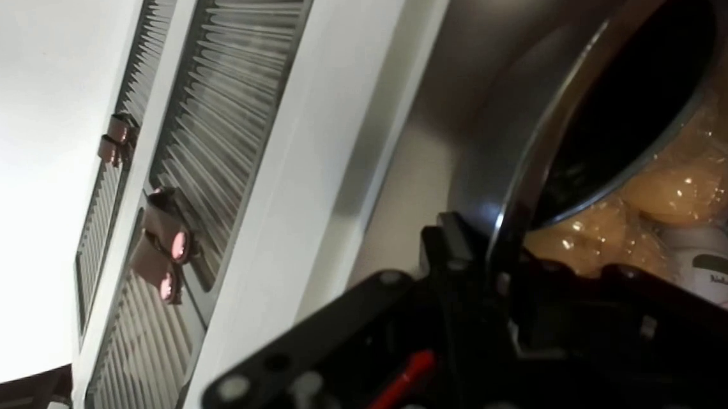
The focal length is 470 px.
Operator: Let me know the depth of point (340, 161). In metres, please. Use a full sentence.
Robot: The distance from the camera to point (340, 161) is 0.159 metres.
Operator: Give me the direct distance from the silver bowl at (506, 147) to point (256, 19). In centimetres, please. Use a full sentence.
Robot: The straight-line distance between the silver bowl at (506, 147) and point (256, 19) is 23.1 centimetres.
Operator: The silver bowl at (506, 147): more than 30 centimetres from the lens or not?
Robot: No.
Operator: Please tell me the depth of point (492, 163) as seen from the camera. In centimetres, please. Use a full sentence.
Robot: Measured from the camera, point (492, 163) is 14.4 centimetres away.
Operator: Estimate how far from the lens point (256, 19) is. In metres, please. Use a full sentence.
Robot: Looking through the camera, point (256, 19) is about 0.309 metres away.
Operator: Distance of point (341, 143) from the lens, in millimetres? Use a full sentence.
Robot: Along the camera's viewing axis, point (341, 143) is 159 millimetres out.
